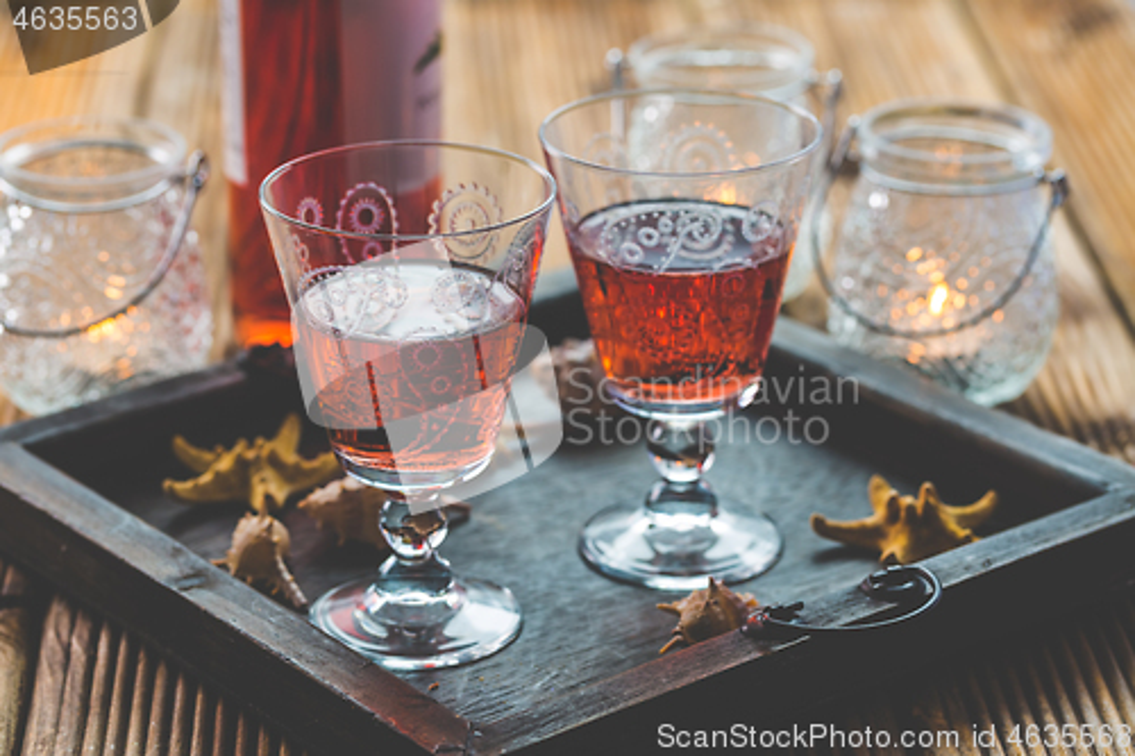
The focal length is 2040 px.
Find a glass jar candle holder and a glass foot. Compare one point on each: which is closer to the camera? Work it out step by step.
Glass jar candle holder: pixel (947, 244), depth: about 74.2 cm
Glass foot: pixel (421, 643), depth: about 57.8 cm
Comparison: 57.8 < 74.2
Answer: glass foot
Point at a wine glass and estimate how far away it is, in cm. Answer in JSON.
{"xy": [412, 359], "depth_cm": 54.0}
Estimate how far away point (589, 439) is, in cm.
69.7
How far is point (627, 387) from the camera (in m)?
0.616
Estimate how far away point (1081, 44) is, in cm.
104.8
